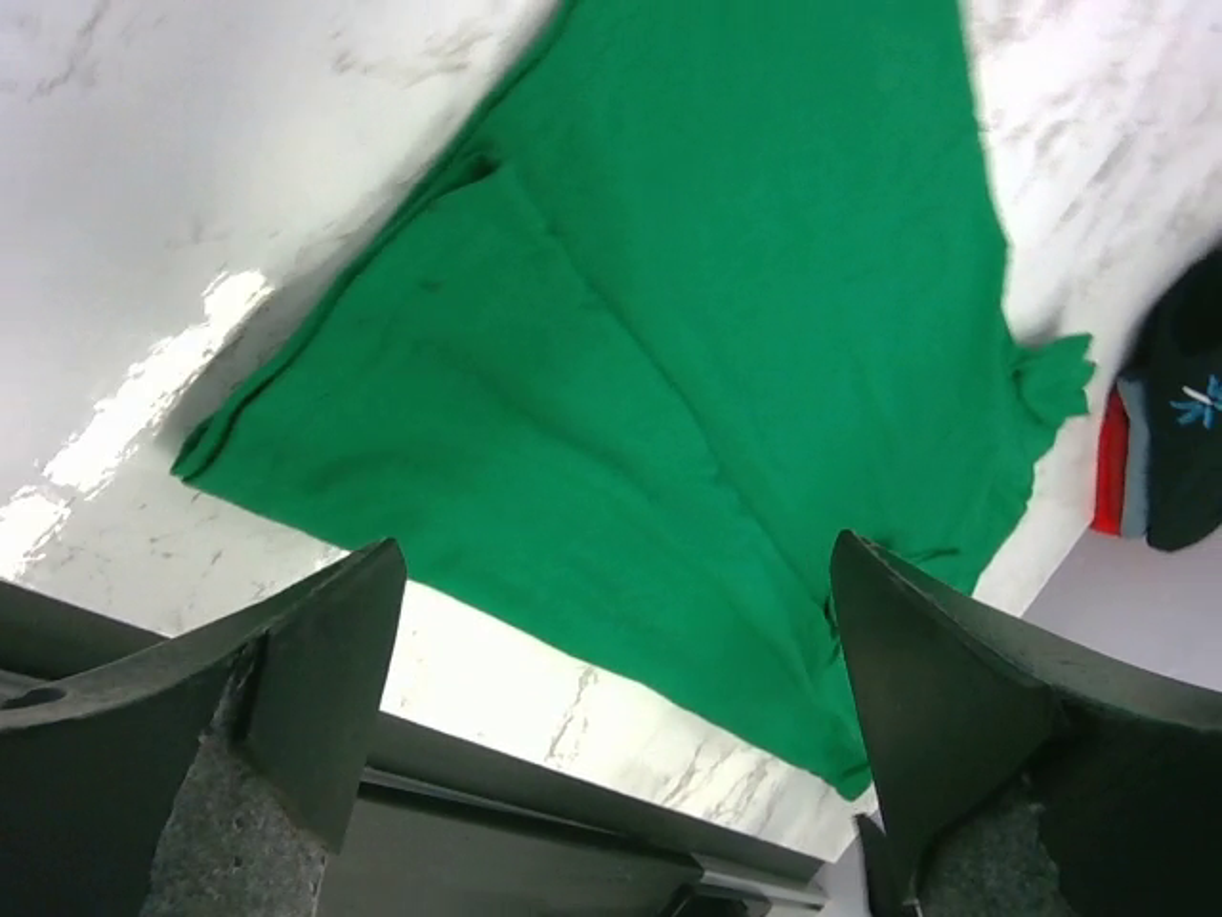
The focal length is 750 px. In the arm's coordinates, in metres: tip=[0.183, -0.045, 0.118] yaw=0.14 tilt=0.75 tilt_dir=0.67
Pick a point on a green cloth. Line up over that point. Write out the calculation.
Green cloth: at (676, 333)
Going straight down, the gripper lands at: (394, 386)
Gap right in the image ≈ 0.115 m
Gap up in the image ≈ -0.012 m (measured in the arm's xy plane; from this camera angle, the point appears above the landing spot)
Image right, in the arm's axes = (cos(yaw), sin(yaw)) = (cos(0.14), sin(0.14)) = (0.990, 0.140)
Image up, in the arm's axes = (-sin(yaw), cos(yaw)) = (-0.140, 0.990)
Move = gap right · image right + gap up · image up = 0.115 · (0.990, 0.140) + (-0.012) · (-0.140, 0.990) = (0.116, 0.004) m
New position = tip + move = (0.183, -0.045) + (0.116, 0.004) = (0.299, -0.041) m
Distance to move = √(0.116² + 0.004²) = 0.116 m
Lined up before moving (within 0.02 m)? 0.116 ≥ 0.02, so no
